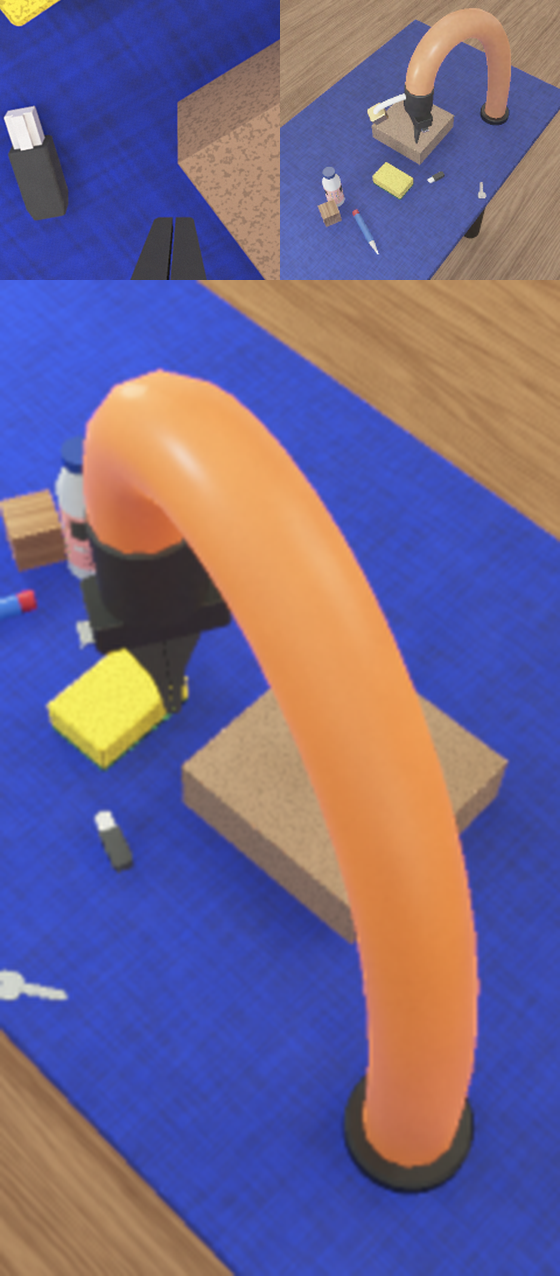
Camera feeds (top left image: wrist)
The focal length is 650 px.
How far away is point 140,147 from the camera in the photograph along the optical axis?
0.937 ft

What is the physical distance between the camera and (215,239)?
30.4cm

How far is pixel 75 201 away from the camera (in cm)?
29.9

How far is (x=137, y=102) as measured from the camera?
0.276 metres

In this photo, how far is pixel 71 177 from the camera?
29.4cm

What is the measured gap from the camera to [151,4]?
10.16 inches

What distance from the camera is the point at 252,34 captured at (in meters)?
0.261

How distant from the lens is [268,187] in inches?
8.92

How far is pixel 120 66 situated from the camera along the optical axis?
270 millimetres
